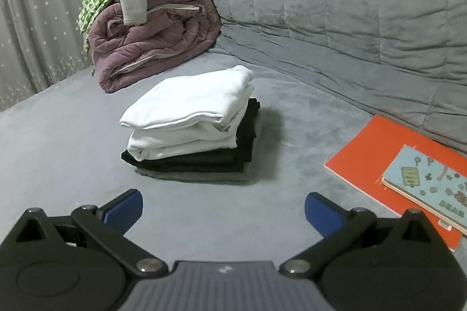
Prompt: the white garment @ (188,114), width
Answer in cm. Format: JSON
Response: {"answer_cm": 17.9}

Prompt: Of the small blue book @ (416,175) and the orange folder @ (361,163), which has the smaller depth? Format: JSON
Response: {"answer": "small blue book"}

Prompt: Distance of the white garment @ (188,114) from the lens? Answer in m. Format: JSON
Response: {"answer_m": 0.314}

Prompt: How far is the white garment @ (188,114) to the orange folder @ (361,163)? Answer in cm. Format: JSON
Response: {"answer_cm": 25.0}

